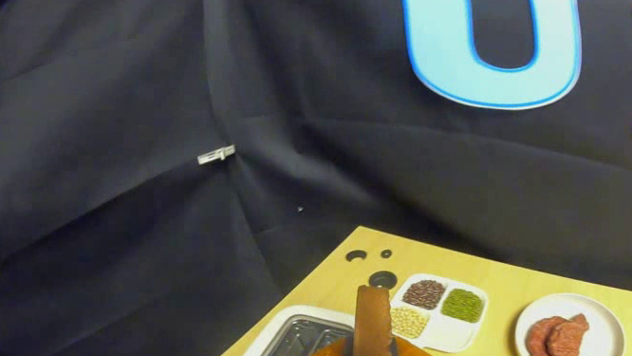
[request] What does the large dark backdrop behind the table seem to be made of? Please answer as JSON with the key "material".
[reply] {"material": "fabric"}
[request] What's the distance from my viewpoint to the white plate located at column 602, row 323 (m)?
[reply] Roughly 0.285 m
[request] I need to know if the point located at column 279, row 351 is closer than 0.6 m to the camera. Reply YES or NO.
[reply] YES
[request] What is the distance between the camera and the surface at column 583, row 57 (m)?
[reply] Roughly 0.315 m
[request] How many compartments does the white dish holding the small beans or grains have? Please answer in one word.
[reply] Four
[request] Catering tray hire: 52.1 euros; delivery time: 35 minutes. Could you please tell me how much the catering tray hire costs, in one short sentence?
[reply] The catering tray hire costs 52.1 euros.
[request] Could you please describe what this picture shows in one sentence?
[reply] A light tan table holds a divided white dish of small beans or grains, a white plate with reddish-brown pieces of what looks like meat, and a white-rimmed dark tray, in front of a dark backdrop with part of a light blue shape on it.
